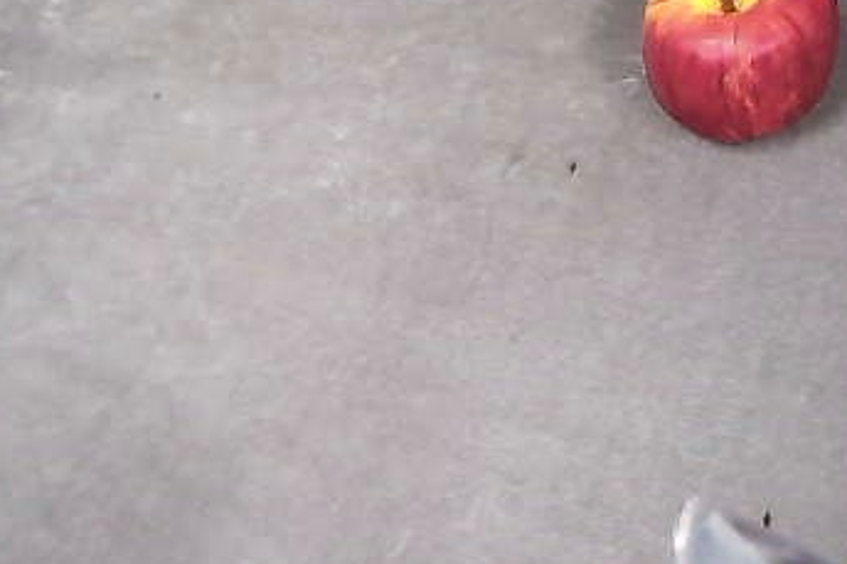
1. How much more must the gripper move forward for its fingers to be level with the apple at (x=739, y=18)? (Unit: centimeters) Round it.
Approx. 29 cm.
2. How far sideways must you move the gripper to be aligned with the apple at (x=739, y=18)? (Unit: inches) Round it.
Right: 6 in.
